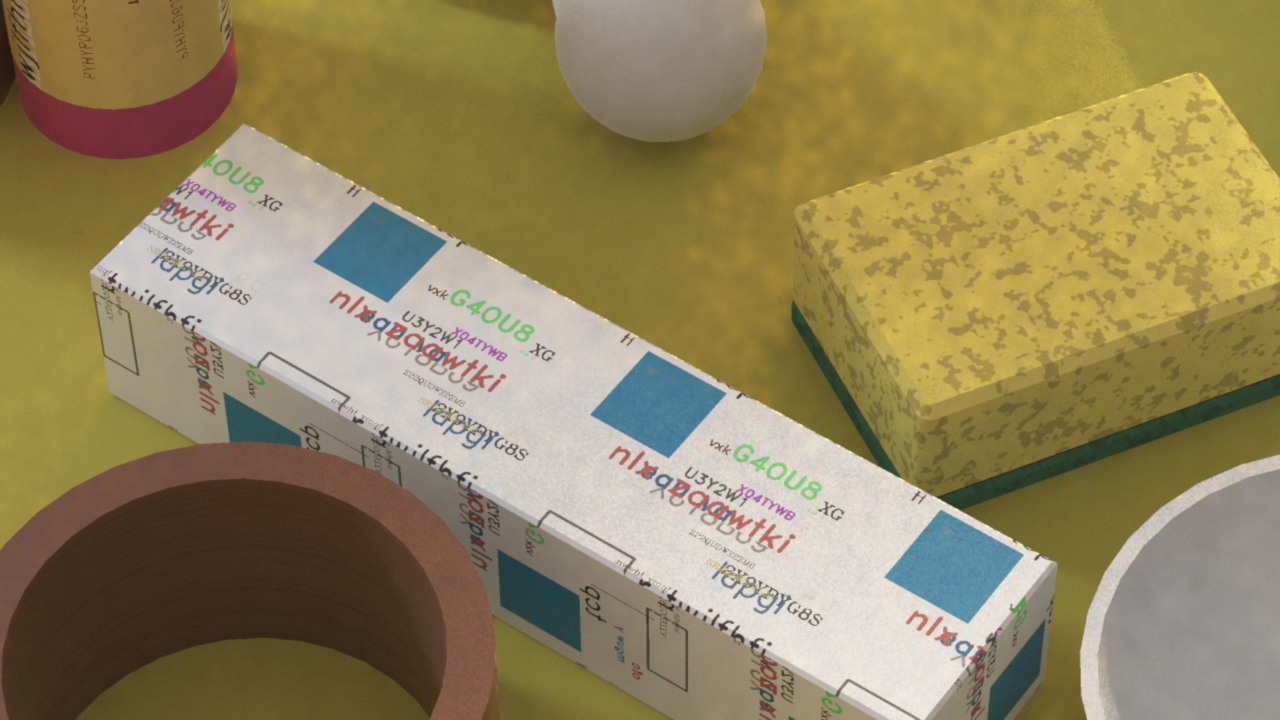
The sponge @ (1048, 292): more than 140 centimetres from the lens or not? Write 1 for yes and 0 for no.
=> 0
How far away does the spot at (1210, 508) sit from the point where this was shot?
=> 77.1 centimetres
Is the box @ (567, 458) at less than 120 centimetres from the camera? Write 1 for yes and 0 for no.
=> 1
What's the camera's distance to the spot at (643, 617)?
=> 76.2 centimetres
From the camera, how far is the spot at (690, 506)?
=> 76.5 centimetres
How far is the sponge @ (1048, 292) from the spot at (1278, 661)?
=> 8.1 centimetres
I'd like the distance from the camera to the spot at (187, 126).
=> 86.8 centimetres
